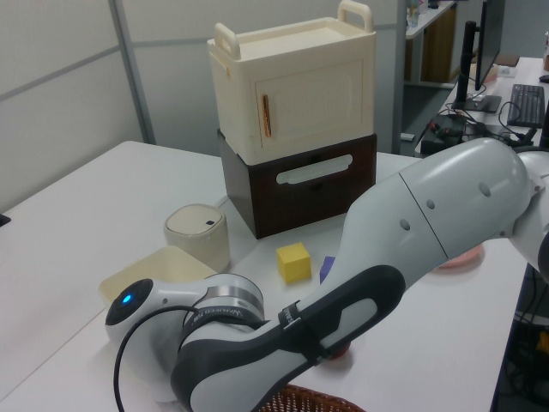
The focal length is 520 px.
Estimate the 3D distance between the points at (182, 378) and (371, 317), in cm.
19.7
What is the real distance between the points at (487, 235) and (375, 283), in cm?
13.2
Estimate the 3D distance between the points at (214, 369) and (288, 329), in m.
0.081
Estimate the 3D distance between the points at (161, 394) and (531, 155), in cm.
51.0
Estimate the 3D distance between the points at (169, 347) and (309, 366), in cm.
17.0
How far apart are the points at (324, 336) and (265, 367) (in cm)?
6.5
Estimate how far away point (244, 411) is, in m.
0.520
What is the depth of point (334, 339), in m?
0.514
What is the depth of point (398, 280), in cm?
50.9
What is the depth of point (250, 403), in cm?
51.7
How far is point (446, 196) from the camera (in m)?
0.512
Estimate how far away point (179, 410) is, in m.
0.632
